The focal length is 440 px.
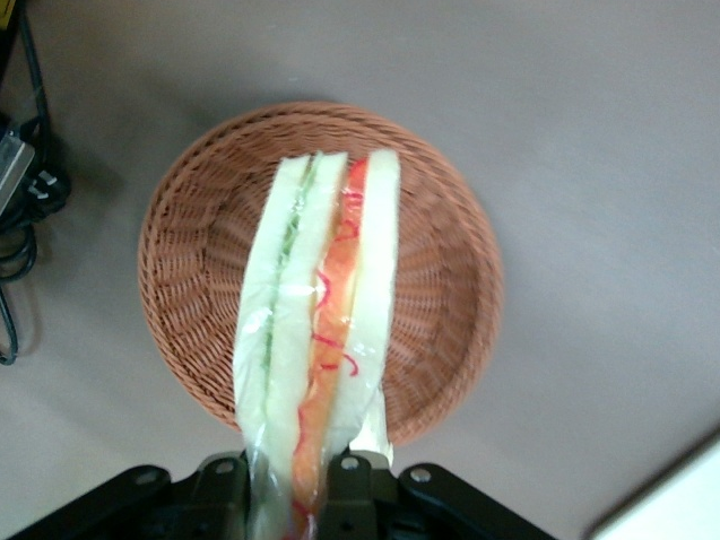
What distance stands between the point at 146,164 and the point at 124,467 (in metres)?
0.337

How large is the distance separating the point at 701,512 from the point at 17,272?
0.683m

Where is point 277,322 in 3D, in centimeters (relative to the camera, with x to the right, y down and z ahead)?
(-2.7, 1.7, 14.2)

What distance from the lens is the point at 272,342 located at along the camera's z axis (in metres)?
0.140

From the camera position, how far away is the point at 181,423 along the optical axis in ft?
1.509

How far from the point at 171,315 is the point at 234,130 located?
170 millimetres

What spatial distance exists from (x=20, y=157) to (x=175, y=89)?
0.127 metres

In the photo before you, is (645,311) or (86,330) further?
(86,330)

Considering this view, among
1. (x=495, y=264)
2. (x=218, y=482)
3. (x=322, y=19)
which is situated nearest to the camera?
(x=218, y=482)

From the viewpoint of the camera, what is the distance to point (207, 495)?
0.108 metres

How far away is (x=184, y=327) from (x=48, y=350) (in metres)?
0.188

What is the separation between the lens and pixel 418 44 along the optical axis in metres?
0.339

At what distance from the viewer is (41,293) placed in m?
0.441

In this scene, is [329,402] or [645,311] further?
[645,311]

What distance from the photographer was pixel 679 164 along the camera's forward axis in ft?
1.099

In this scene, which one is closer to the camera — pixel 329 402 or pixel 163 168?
pixel 329 402

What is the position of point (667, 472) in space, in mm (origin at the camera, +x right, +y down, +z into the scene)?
(286, 189, 402)

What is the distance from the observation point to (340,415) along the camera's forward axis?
0.440 ft

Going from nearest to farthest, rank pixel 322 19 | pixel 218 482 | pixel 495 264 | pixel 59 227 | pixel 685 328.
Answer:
pixel 218 482, pixel 495 264, pixel 322 19, pixel 685 328, pixel 59 227

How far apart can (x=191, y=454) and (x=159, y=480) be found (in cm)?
41.2

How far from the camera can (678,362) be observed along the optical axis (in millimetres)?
374

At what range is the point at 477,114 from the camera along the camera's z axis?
345 mm

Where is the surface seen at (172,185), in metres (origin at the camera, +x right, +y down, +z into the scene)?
(-0.143, -0.064, 0.334)
